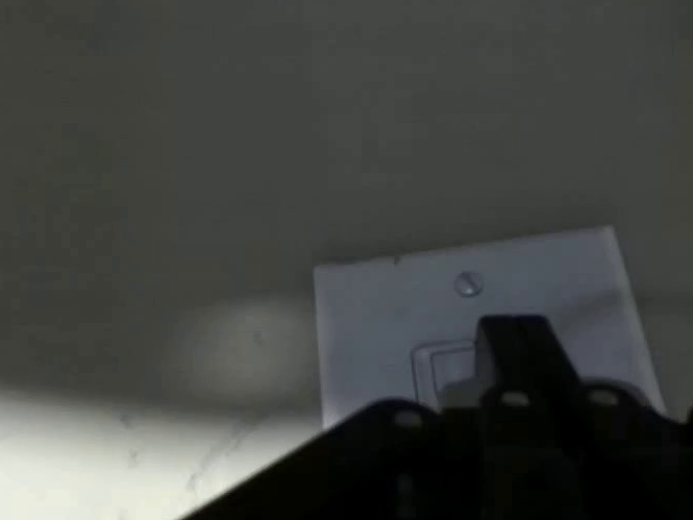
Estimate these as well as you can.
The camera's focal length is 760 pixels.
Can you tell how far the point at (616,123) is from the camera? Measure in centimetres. It's 19.5 centimetres away.
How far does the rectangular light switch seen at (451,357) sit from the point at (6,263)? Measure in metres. I'd say 0.116 metres.
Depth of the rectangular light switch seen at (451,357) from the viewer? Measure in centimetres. 17.5 centimetres or so.
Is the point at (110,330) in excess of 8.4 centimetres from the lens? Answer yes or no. yes
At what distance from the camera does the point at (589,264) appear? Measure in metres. Depth: 0.181 metres.
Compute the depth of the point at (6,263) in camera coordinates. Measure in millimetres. Around 200 millimetres.
